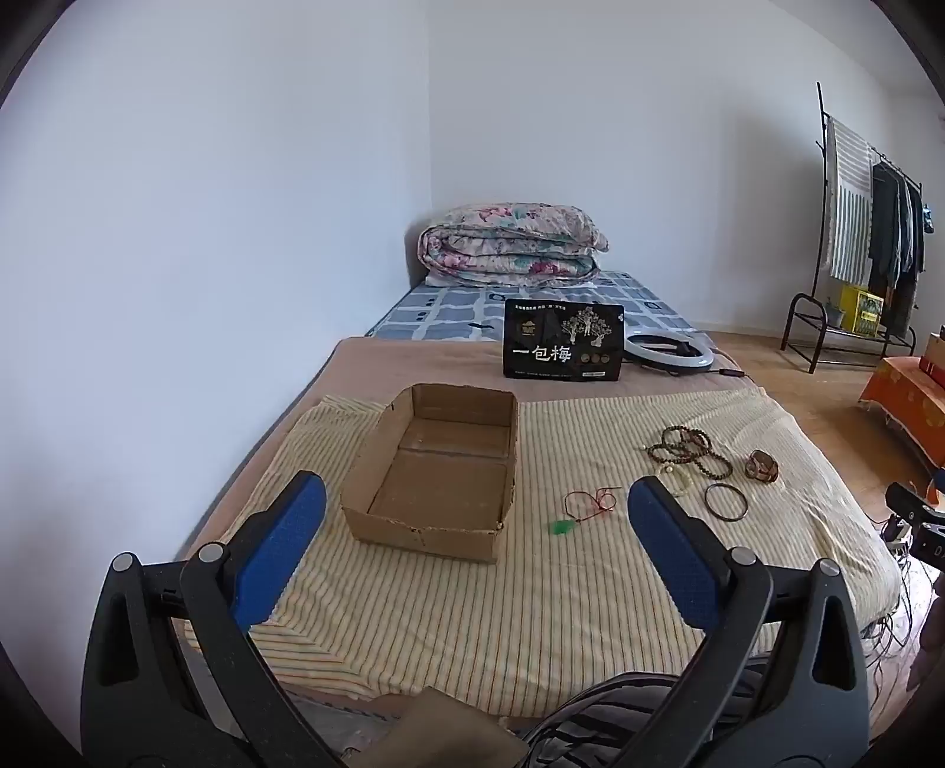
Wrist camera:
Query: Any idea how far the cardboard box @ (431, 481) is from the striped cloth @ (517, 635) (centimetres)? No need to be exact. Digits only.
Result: 23
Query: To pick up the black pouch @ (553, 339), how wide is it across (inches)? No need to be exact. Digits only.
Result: 6
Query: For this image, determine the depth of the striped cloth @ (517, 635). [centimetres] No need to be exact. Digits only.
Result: 26
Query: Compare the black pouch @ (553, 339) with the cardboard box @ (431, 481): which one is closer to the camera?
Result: cardboard box
